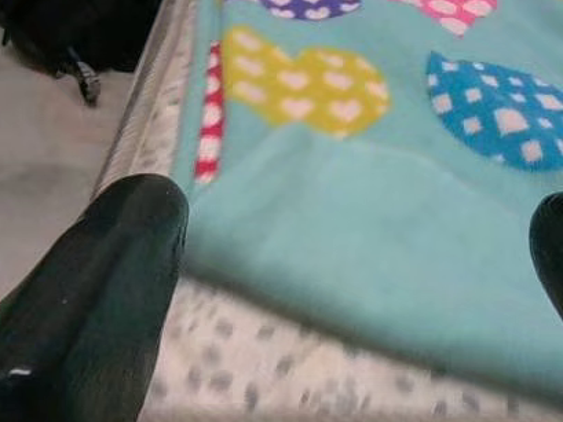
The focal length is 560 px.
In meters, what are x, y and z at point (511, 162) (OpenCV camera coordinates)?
(0.141, -0.029, 0.330)

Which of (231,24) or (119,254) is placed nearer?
(119,254)

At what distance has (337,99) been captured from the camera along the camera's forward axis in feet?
1.161

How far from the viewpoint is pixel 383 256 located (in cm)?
26.1

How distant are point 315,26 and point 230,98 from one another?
0.123 metres

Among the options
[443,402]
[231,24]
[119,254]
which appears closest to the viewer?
[119,254]

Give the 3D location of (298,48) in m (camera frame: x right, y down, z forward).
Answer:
(0.012, -0.115, 0.389)

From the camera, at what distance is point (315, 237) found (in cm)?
26.2

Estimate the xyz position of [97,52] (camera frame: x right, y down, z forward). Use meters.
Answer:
(-0.331, -0.286, 1.012)

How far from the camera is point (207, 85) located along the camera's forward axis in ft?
1.147

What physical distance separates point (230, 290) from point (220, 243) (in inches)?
0.82

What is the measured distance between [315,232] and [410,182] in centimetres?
7.2

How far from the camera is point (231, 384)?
0.225 m

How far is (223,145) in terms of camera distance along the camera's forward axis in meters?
0.306

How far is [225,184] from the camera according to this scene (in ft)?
0.895

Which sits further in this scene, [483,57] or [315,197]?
[483,57]

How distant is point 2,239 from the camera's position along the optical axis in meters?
0.792

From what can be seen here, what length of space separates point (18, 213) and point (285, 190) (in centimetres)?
65.6

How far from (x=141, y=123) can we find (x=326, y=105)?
4.46 inches

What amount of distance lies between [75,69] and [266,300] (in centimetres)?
87.5

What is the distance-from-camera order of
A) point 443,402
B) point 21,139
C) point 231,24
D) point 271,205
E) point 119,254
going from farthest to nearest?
point 21,139, point 231,24, point 271,205, point 443,402, point 119,254

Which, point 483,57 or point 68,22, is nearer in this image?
point 483,57

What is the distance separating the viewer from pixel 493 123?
34.3 cm
